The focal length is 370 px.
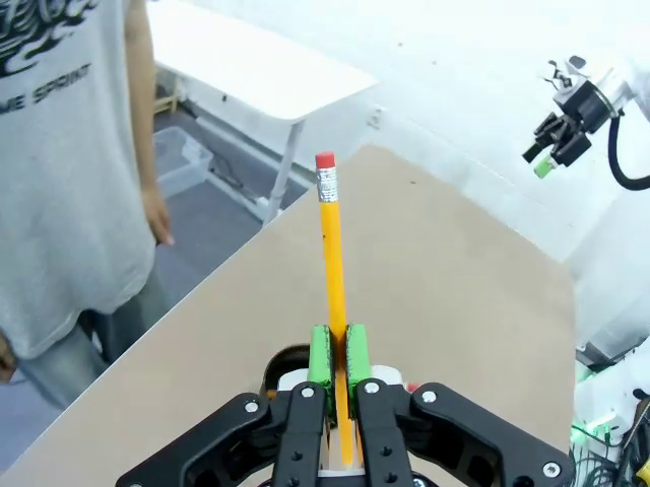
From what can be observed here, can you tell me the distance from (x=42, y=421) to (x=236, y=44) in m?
1.429

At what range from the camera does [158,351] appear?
1.203 ft

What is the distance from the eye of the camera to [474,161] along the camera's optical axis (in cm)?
165.7

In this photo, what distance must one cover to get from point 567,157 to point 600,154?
50.45 inches

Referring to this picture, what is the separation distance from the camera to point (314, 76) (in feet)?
3.358

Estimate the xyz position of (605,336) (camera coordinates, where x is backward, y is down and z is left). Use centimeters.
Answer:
(-173.9, 54.1, -172.2)

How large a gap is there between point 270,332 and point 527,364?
15.92 inches

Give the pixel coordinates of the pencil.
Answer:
[330, 255]

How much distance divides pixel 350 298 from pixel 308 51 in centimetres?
104.5

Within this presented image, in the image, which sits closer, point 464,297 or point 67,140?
point 67,140

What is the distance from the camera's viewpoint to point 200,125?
2.241m

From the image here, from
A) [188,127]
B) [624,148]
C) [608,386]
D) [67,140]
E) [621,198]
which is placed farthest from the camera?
[188,127]

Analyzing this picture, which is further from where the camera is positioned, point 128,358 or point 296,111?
point 296,111

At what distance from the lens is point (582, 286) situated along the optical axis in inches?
65.95

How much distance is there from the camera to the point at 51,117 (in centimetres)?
28.8

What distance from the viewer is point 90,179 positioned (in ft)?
1.225

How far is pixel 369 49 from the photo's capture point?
5.213ft

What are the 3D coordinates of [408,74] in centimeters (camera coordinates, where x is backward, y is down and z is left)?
(-157.1, -81.7, -39.7)
